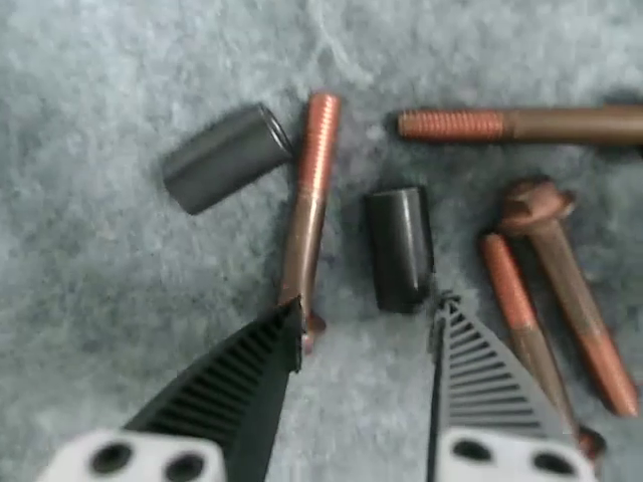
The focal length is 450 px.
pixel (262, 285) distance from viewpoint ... 14 centimetres
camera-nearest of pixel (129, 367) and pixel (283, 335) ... Pixel (283, 335)
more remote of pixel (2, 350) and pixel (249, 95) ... Pixel (2, 350)
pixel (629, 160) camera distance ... 12 centimetres
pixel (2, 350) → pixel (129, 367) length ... 4 centimetres
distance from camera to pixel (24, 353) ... 15 centimetres
